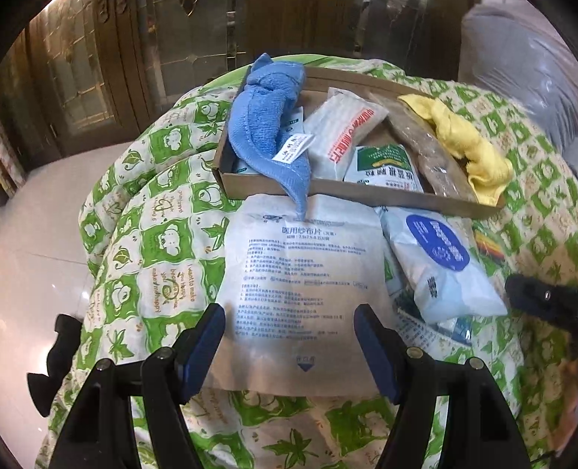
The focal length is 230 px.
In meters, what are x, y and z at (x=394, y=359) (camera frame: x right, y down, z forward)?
(0.038, 0.044, 0.067)

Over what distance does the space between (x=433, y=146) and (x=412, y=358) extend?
0.223m

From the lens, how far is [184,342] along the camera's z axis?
77mm

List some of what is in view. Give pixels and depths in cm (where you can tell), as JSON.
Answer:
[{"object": "grey plastic-wrapped bulk", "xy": [530, 62]}, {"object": "cardboard tray", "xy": [351, 192], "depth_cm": 17.1}, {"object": "quilt", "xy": [150, 226], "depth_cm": 16.4}, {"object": "yellow cloth", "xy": [467, 144], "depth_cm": 19.3}, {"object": "blue towel", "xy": [269, 118], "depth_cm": 16.4}, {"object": "pale tiled floor", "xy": [27, 248]}]

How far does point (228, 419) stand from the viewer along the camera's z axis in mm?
92

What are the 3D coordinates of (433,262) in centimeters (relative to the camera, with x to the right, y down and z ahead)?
(9.4, 1.7, 12.7)

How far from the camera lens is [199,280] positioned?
0.139 metres

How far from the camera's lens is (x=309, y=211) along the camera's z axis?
16.5 cm

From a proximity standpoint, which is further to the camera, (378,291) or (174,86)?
(174,86)

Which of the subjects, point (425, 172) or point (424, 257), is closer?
point (424, 257)

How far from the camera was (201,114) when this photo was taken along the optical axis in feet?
0.718

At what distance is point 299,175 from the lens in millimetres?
139

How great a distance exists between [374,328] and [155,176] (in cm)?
23.2

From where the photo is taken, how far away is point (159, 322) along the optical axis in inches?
4.66

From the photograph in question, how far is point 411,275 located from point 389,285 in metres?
0.025

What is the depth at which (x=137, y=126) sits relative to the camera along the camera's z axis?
0.967m

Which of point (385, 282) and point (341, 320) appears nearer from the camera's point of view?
point (341, 320)
